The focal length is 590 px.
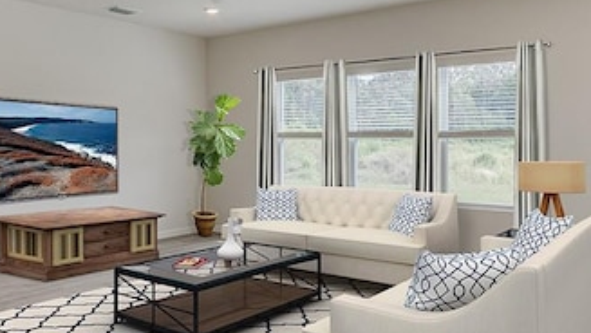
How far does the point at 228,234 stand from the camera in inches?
165

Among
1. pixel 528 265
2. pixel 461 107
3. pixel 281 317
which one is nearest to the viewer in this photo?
pixel 528 265

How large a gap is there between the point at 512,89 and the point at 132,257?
3957 mm

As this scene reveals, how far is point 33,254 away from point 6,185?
0.85 m

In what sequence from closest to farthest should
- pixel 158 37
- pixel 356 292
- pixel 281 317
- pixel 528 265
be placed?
1. pixel 528 265
2. pixel 281 317
3. pixel 356 292
4. pixel 158 37

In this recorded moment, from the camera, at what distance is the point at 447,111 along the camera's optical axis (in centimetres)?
609

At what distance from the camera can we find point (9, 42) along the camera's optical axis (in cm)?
548

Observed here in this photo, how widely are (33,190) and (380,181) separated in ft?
12.0

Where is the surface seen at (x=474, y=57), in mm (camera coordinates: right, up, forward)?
(1649, 1017, 5880)

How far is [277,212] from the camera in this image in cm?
591

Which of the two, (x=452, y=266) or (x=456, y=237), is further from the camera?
(x=456, y=237)

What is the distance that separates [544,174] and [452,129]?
182cm

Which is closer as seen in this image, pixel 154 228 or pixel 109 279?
pixel 109 279

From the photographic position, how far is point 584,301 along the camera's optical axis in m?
2.70

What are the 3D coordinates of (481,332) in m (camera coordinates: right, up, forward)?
(0.58, -0.52, 1.93)

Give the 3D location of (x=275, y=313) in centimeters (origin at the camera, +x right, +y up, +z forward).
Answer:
(-14, -100, 398)

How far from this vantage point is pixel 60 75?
236 inches

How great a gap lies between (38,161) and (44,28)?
4.49 ft

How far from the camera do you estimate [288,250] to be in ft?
17.1

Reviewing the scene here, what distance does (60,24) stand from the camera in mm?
5969

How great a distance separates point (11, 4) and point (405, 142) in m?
4.20

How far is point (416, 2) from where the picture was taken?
6137 mm
